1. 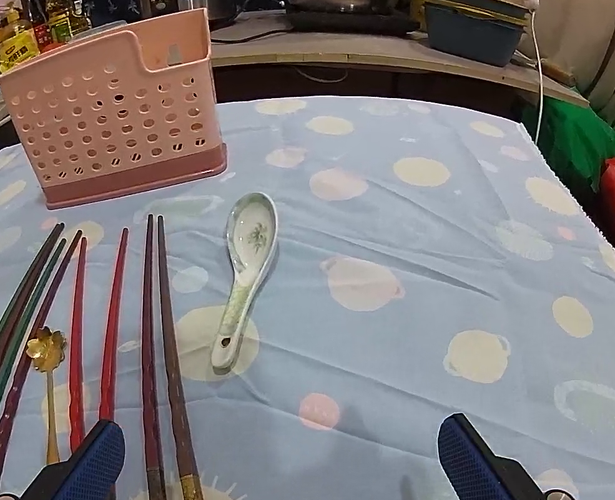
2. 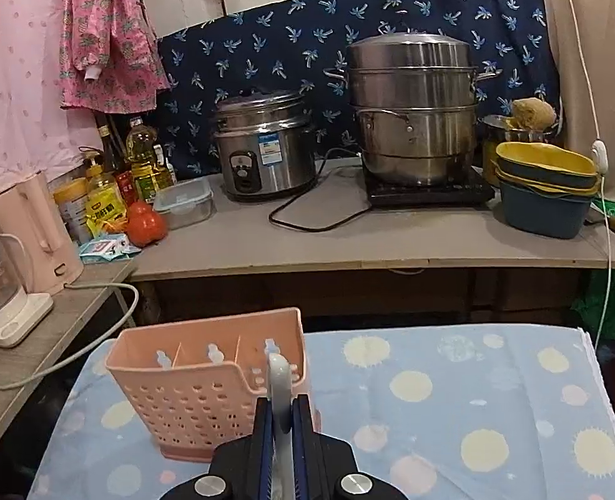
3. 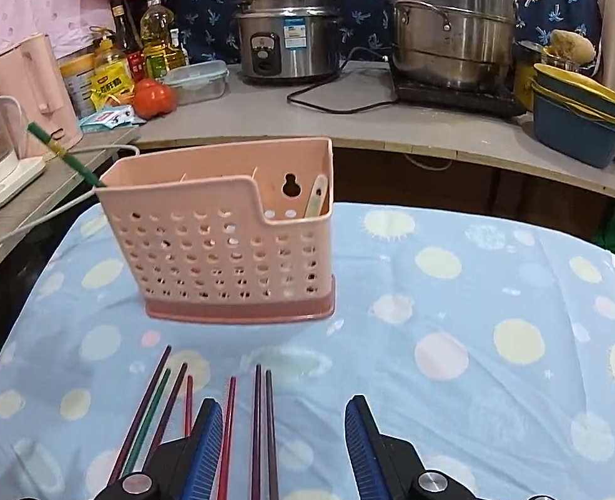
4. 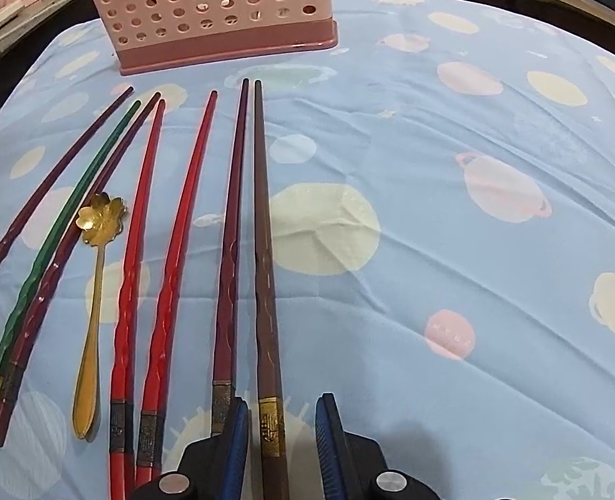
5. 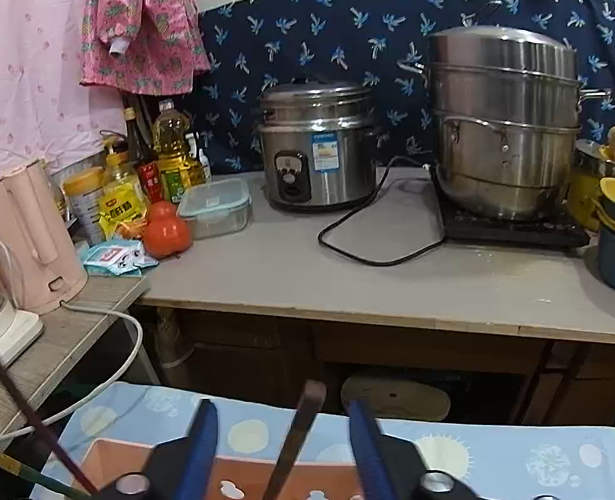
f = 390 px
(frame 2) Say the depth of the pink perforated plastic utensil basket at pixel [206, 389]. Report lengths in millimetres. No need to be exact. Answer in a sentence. The camera is separated from the pink perforated plastic utensil basket at pixel [206, 389] by 310 mm.
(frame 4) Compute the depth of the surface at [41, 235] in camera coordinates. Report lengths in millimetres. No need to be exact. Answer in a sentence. The z-distance from the camera to the surface at [41, 235] is 180 mm.
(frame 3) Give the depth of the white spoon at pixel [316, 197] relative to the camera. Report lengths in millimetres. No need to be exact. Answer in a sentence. From the lens, the white spoon at pixel [316, 197] is about 321 mm away.
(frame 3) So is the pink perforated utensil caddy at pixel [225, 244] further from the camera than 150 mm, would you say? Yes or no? Yes.
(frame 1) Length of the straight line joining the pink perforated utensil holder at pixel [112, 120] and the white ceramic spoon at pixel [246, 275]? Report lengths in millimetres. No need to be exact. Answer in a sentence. The Euclidean distance from the pink perforated utensil holder at pixel [112, 120] to the white ceramic spoon at pixel [246, 275] measures 180 mm.
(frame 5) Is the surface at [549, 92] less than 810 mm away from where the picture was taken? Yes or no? Yes.
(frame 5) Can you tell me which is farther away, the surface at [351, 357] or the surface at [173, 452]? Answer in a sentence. Of the pair the surface at [351, 357] and the surface at [173, 452], the one farther out is the surface at [351, 357].
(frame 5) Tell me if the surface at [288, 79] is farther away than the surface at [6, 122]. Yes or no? Yes.
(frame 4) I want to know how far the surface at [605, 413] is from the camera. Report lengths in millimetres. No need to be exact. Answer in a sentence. The scene depth at the surface at [605, 413] is 107 mm.
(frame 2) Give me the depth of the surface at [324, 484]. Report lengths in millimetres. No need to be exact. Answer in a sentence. Looking through the camera, the surface at [324, 484] is about 69 mm away.
